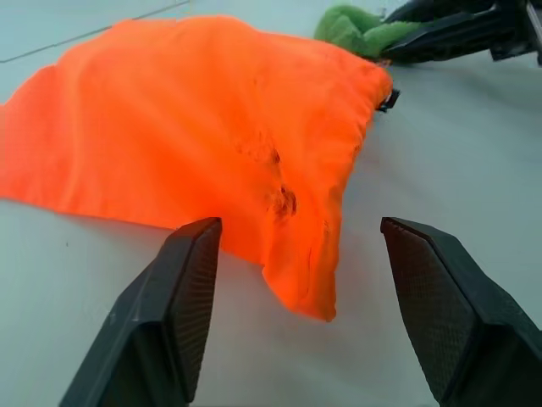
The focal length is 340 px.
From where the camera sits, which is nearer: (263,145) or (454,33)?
(263,145)

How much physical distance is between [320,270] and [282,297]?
0.048ft

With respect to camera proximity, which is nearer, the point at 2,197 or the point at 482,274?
the point at 482,274

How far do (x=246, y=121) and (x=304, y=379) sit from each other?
0.285ft

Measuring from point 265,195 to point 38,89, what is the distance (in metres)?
0.13

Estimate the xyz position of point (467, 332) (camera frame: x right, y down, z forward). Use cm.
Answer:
(3.6, 2.4, 6.1)

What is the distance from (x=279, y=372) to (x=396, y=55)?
21.7cm

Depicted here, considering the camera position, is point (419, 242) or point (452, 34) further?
point (452, 34)

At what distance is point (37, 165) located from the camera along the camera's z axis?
0.15 m

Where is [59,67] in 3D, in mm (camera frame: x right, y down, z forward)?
(-106, -69, 166)

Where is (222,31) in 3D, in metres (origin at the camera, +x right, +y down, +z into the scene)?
(-0.021, -0.075, 0.143)

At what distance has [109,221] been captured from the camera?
13.8cm

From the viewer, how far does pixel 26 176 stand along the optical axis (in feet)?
0.47

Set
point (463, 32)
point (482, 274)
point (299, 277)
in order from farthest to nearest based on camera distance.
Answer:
point (463, 32), point (299, 277), point (482, 274)

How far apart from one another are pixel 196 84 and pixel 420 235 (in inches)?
3.97

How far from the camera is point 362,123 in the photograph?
11.8 centimetres

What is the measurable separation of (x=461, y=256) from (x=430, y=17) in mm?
206

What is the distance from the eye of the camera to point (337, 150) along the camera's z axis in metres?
0.11

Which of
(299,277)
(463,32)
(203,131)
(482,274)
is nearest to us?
(482,274)

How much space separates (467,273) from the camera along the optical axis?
0.07m

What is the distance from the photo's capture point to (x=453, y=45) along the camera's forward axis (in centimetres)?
20.9

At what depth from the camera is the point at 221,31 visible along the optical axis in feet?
0.47

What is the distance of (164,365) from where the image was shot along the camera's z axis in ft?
0.21
